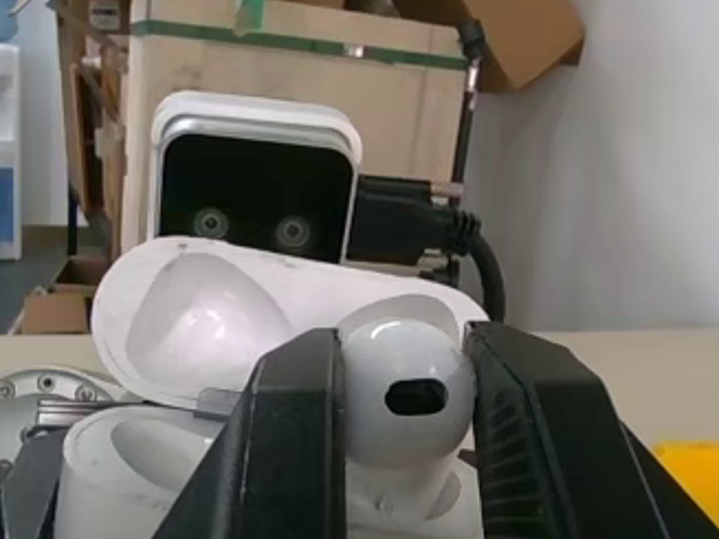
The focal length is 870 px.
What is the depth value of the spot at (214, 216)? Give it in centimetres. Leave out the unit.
20.1
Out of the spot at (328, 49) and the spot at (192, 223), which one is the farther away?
spot at (328, 49)
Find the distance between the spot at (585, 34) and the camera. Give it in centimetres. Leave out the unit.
114.1
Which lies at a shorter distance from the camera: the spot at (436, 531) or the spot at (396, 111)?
spot at (436, 531)
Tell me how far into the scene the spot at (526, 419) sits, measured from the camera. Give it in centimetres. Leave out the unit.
7.3
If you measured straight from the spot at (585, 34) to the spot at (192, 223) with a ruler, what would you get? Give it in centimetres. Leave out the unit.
103.9
